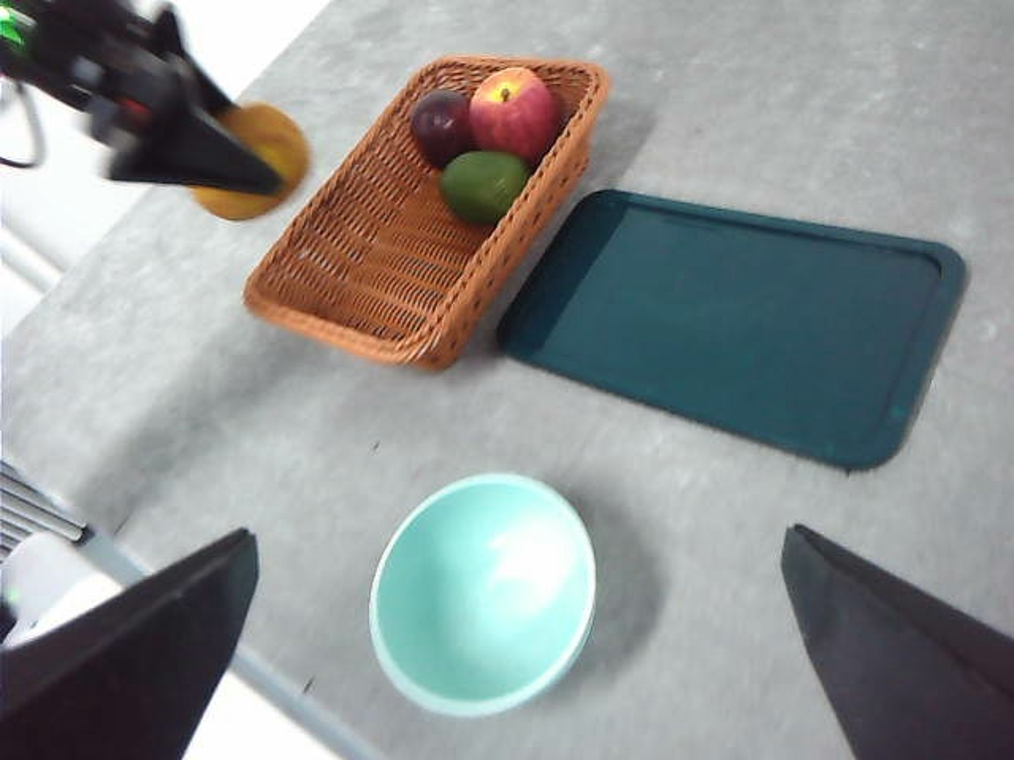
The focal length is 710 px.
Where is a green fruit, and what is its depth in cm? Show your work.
Pixel: (484, 186)
Endpoints: (457, 216), (501, 152)
Span in the image = √((501 − 457)² + (216 − 152)²) = 78 px
Real span ≈ 5.7 cm
Depth = focal length × real span / span in the image = 710 × 5.7 / 78 = 51.9 cm
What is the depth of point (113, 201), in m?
1.392
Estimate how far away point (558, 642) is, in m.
0.370
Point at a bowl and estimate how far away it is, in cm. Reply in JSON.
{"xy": [484, 592], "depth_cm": 41.4}
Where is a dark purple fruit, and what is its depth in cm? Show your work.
Pixel: (442, 122)
Endpoints: (417, 143), (470, 105)
Span in the image = √((470 − 417)² + (143 − 105)²) = 65 px
Real span ≈ 5.3 cm
Depth = focal length × real span / span in the image = 710 × 5.3 / 65 = 57.9 cm
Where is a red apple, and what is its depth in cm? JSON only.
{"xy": [514, 113], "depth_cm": 53.2}
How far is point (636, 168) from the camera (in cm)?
56.5
